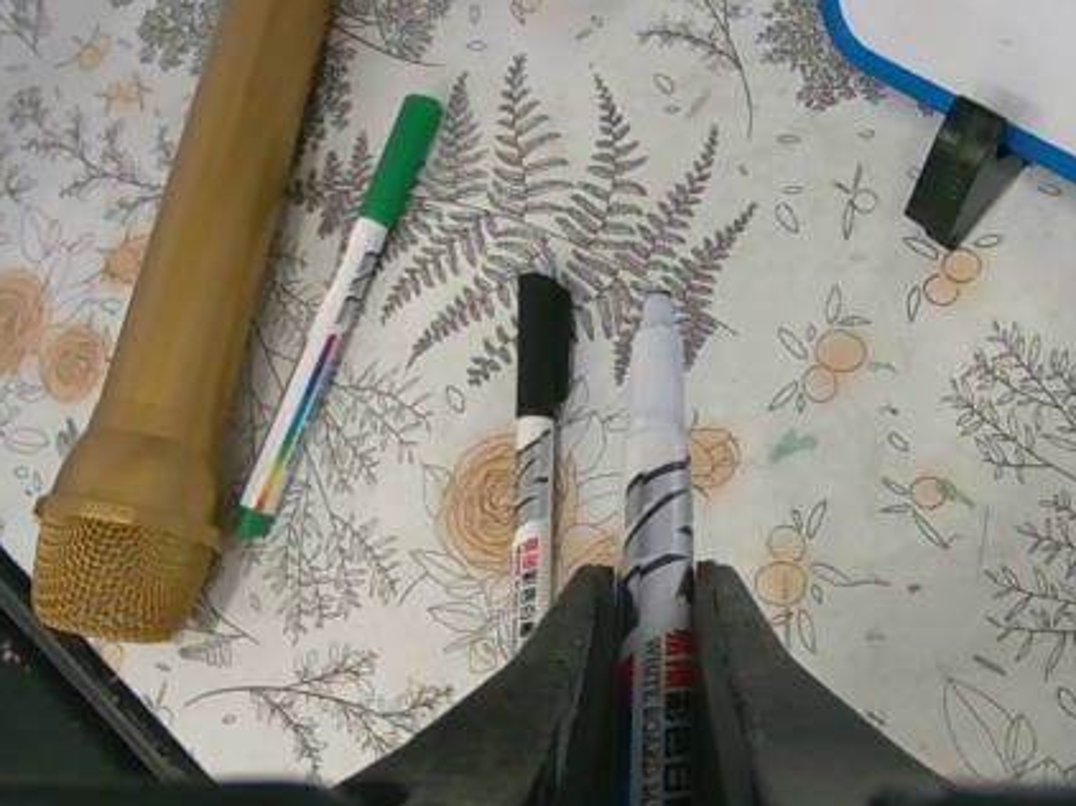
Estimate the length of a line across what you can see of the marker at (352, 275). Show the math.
Real size ~ 14.3 cm
Edges: (242, 536), (428, 97)
Apparent size = sqrt((428 - 242)**2 + (536 - 97)**2) = 477 px
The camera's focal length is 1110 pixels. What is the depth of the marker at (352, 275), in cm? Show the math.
Distance from the camera = focal length * real size / apparent size = 1110 * 14.3 / 477 = 33.3 cm
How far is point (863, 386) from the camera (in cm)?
27.6
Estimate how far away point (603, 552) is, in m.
0.289
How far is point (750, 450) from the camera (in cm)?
28.2
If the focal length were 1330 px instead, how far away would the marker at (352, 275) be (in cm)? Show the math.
Distance from the camera = focal length * real size / apparent size = 1330 * 14.3 / 477 = 39.9 cm
